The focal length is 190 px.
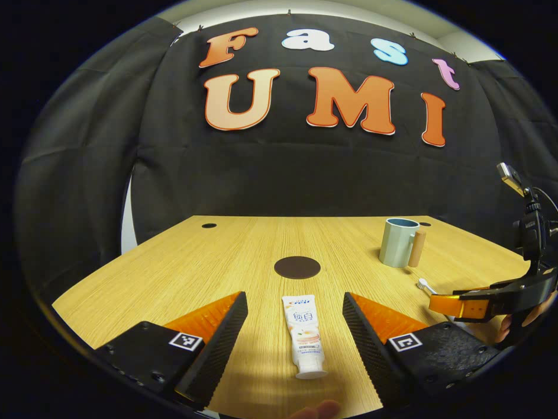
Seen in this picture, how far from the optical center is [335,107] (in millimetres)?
628

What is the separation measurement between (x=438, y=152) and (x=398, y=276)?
808mm

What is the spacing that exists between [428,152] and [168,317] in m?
1.113

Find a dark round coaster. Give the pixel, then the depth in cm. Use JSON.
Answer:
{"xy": [296, 267], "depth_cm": 38.9}

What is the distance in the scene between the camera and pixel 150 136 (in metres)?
0.565

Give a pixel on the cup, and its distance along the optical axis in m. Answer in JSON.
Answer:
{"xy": [399, 241], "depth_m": 0.346}

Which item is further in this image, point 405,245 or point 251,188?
point 251,188

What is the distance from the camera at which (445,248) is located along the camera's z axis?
393mm

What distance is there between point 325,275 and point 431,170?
0.823 meters

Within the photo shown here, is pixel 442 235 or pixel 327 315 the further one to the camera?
pixel 442 235

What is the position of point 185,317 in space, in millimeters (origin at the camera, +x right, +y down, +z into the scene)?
(-63, 80, 94)

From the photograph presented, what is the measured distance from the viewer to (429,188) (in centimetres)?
72.1

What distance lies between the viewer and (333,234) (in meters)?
0.586

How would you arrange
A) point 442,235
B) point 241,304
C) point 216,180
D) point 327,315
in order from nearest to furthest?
point 241,304 < point 327,315 < point 442,235 < point 216,180

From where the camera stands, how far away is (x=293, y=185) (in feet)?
2.447

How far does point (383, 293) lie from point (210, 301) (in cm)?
30.1

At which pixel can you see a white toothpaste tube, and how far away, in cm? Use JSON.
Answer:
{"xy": [303, 335], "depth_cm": 18.9}

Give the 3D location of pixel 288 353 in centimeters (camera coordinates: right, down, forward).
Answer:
(0.7, 19.8, 16.6)

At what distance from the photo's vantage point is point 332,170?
2.360 ft

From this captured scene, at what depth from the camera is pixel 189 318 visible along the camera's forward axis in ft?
0.310
